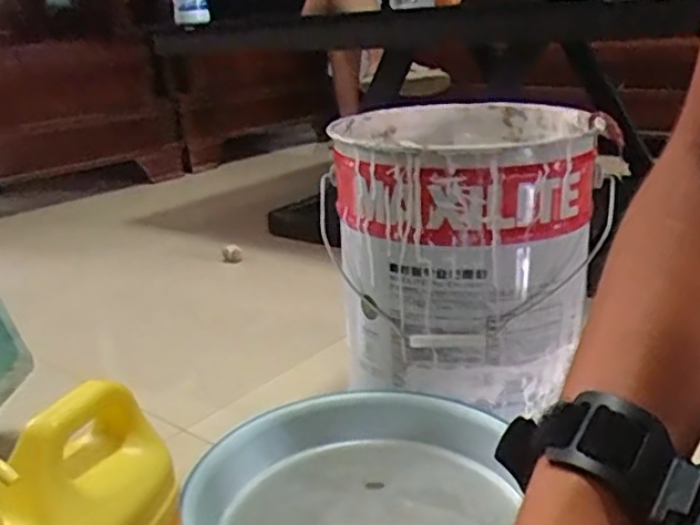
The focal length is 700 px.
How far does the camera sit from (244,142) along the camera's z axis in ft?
8.234

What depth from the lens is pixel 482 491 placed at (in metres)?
0.592

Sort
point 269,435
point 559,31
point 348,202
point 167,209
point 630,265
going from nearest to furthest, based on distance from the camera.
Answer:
point 630,265
point 269,435
point 348,202
point 559,31
point 167,209

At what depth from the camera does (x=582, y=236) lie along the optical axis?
0.716 m

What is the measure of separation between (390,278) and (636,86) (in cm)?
99.8

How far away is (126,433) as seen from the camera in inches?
16.68

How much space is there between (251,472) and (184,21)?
1.050 metres

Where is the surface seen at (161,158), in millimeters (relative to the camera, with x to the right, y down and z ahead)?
(-584, -320, 2168)

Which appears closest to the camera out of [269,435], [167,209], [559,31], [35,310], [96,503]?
[96,503]

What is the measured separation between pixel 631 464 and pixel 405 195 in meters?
0.442

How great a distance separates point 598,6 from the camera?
148.3 cm

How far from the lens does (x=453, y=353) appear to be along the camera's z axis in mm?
711

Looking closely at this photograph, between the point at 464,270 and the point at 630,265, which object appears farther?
the point at 464,270

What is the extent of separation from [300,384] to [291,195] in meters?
1.404

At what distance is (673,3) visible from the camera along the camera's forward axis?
59.17 inches

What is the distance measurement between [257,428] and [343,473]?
0.297 feet

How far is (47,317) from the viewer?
1273mm

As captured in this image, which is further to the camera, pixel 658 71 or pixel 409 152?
pixel 658 71

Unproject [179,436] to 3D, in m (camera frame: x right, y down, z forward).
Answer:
(-0.192, 0.197, 0.792)

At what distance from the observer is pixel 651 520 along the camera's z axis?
9.71 inches

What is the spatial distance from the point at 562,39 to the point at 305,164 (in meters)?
1.084

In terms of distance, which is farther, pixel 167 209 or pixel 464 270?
pixel 167 209

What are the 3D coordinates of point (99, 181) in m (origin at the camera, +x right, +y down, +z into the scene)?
(-0.712, -0.231, 1.988)
